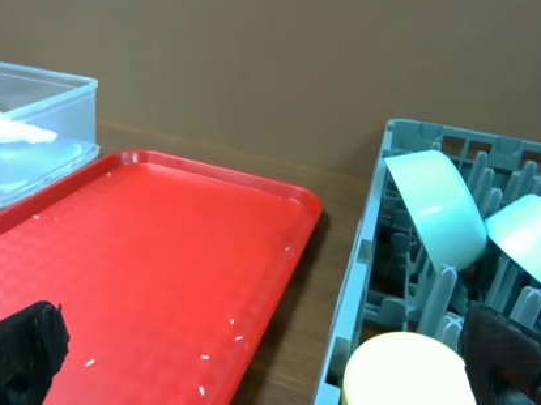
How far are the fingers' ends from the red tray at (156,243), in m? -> 0.357 m.
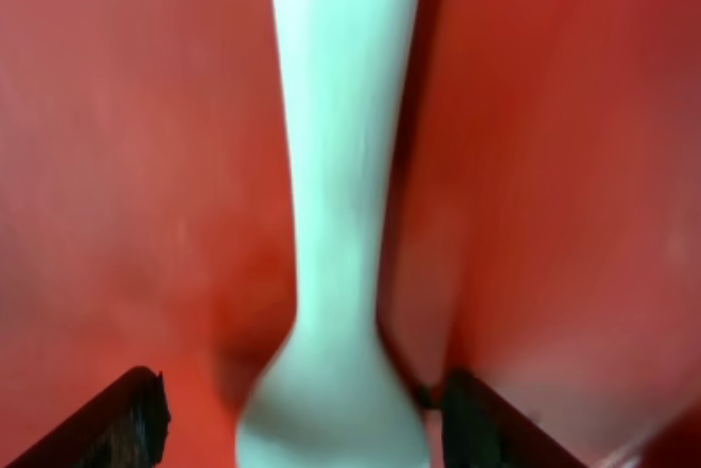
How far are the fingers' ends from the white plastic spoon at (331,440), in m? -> 0.010 m.
